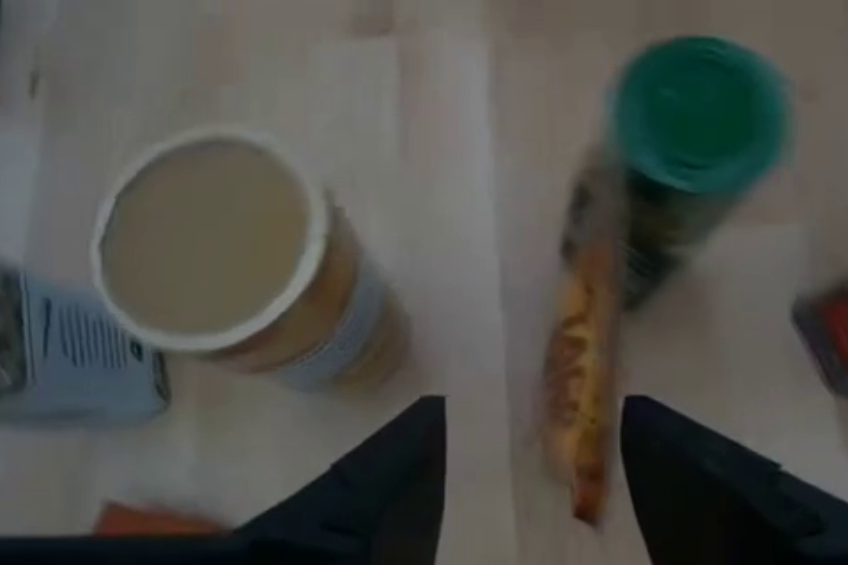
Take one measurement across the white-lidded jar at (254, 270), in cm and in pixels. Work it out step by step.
Real span ≈ 5.2 cm
Edges: (227, 366), (288, 157)
Apparent span = √((288 − 227)² + (366 − 157)²) = 218 px
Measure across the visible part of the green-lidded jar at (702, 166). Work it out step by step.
Real span ≈ 3.6 cm
Edges: (627, 174), (777, 159)
Apparent span = √((777 − 627)² + (174 − 159)²) = 151 px
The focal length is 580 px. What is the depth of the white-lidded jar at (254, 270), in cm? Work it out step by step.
Distance from the camera = focal length × real span ÷ apparent span = 580 × 5.2 ÷ 218 = 13.8 cm
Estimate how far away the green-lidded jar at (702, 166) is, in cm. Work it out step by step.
Distance from the camera = focal length × real span ÷ apparent span = 580 × 3.6 ÷ 151 = 13.8 cm
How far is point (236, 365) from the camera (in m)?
0.144
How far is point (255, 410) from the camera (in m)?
0.236
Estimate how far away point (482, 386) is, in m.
0.234
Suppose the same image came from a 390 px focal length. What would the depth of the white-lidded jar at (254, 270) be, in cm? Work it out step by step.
Distance from the camera = focal length × real span ÷ apparent span = 390 × 5.2 ÷ 218 = 9.3 cm
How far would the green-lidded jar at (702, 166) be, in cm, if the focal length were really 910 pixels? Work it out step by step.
Distance from the camera = focal length × real span ÷ apparent span = 910 × 3.6 ÷ 151 = 21.7 cm
